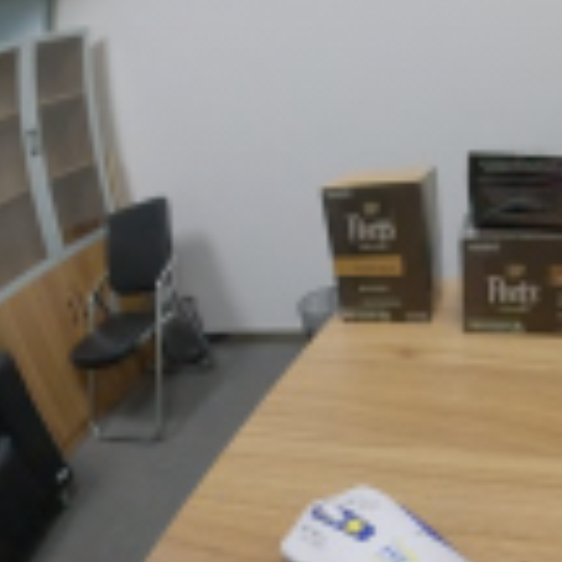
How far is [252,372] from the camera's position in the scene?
6.454 feet

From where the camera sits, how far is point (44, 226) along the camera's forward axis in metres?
1.78

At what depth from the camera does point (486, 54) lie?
4.361 ft

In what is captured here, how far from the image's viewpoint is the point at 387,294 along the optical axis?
0.45m

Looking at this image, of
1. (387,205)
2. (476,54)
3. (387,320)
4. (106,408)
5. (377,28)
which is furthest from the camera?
(106,408)

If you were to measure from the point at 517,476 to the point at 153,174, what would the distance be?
217.2 cm

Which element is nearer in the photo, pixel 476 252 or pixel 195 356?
pixel 476 252

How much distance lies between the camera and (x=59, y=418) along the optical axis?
174.5 centimetres

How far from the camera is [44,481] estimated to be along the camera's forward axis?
4.351ft

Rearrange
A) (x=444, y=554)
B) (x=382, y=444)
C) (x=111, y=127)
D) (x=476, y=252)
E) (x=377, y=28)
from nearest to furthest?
(x=444, y=554) → (x=382, y=444) → (x=476, y=252) → (x=377, y=28) → (x=111, y=127)

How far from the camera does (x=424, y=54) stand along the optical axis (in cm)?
143.5

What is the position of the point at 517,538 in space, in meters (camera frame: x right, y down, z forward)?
(0.123, 0.134, 0.189)

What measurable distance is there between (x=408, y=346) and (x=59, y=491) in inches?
59.32

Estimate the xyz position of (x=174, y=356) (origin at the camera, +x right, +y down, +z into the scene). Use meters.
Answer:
(-0.548, 0.350, 2.252)

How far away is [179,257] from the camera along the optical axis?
224.4 centimetres

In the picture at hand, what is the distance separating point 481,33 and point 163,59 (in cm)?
136.3

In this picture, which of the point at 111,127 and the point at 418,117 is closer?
the point at 418,117

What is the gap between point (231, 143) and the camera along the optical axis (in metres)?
1.91

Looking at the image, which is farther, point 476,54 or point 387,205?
point 476,54

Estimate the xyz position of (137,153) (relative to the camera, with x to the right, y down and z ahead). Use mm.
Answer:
(-741, -666, 2145)

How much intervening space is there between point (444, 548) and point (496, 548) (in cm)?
4.5

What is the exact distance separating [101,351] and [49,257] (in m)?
0.52

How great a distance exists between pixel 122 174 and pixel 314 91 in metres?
1.09
